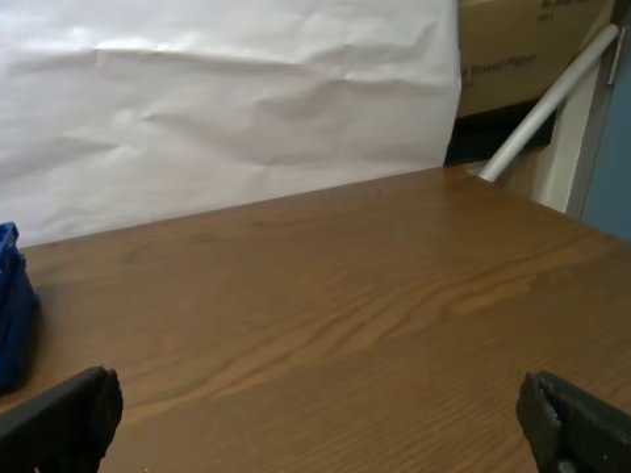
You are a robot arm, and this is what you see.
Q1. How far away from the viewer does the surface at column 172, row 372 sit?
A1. 34.6 centimeters

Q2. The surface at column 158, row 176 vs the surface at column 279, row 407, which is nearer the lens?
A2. the surface at column 279, row 407

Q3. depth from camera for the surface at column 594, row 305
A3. 39.6 centimeters

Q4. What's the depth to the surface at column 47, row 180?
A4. 52.0 centimeters

